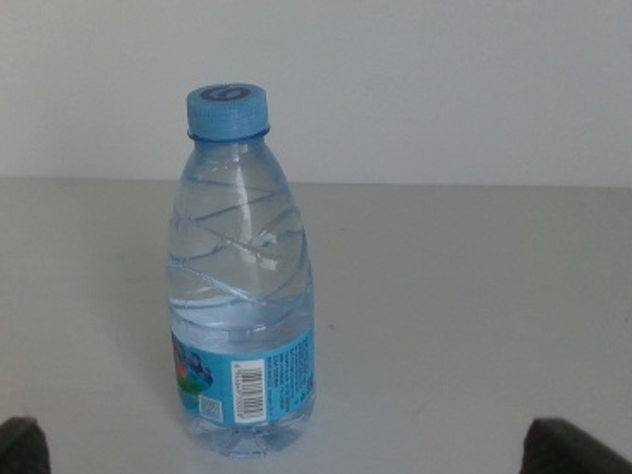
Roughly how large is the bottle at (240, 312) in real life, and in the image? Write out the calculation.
Physical size ≈ 16.4 cm
Edge pixels: (231, 84), (246, 455)
Size in the image = sqrt((246 - 231)^2 + (455 - 84)^2) = 371 px
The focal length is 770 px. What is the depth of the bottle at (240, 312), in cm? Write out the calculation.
Depth = focal length * physical size / size in the image = 770 * 16.4 / 371 = 34.0 cm
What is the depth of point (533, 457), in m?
0.111
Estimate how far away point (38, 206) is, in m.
0.640
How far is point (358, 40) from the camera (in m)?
0.583
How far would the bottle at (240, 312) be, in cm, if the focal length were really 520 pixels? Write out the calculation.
Depth = focal length * physical size / size in the image = 520 * 16.4 / 371 = 23.0 cm
